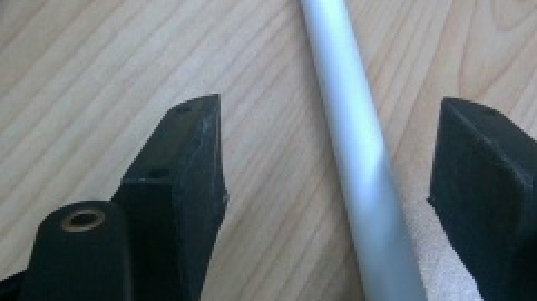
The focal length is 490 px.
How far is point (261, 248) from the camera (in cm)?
11.5
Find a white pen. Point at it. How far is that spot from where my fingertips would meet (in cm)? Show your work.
Where the fingertips would meet: pixel (326, 152), depth ≈ 11.4 cm
White pen: pixel (359, 146), depth ≈ 11.8 cm
Forward = object depth - fingertip depth = 11.8 - 11.4 = 0.4 cm
Right of the fingertips ≈ 0.9 cm
Down from the fingertips ≈ -0.1 cm
Total distance = √(forward² + right² + down²) = √(0.4² + 0.9² + (-0.1)²) = 1.0 cm
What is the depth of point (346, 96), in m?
0.125
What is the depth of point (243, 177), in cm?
12.3
